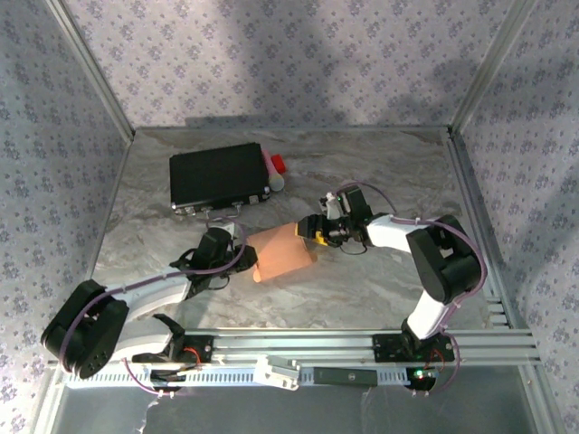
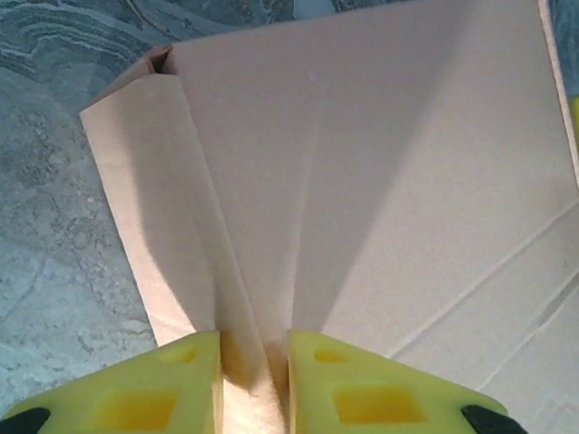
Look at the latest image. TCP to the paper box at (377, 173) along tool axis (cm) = 3.0
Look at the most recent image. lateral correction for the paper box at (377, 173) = right
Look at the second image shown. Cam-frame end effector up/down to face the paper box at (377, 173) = up
